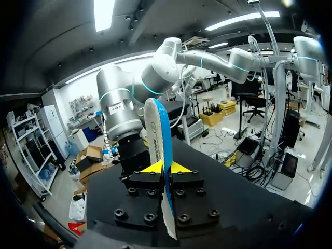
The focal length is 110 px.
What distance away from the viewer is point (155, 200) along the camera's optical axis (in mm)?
61

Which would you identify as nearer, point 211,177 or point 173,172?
point 173,172

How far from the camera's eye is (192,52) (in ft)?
1.546

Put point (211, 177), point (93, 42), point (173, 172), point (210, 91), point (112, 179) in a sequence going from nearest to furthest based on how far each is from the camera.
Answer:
point (173, 172) < point (211, 177) < point (112, 179) < point (93, 42) < point (210, 91)

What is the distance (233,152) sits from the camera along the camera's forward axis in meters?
1.370

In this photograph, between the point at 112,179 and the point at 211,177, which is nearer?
the point at 211,177

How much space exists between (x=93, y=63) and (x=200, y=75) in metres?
5.210

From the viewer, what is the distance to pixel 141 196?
64 mm

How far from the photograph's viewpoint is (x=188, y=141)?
5.752 feet

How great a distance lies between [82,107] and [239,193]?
5095 mm

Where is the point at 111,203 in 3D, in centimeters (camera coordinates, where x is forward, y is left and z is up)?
(34.4, 24.9, -36.9)

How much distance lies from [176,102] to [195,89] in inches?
38.25

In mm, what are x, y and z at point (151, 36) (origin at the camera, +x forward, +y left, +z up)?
(3707, 674, 3729)

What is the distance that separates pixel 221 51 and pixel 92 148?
717.4cm

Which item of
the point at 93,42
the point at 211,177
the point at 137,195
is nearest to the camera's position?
the point at 137,195

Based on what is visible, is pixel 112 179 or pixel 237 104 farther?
pixel 237 104

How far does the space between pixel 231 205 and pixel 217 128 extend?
6.618 ft

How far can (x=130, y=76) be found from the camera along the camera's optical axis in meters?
0.310

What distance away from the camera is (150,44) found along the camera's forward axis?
3.852 metres

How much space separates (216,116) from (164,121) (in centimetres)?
237.2

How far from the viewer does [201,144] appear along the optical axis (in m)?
1.779

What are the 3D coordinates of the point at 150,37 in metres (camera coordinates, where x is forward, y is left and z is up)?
(3.748, 0.746, 3.705)

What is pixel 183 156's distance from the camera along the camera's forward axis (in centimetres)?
56.0
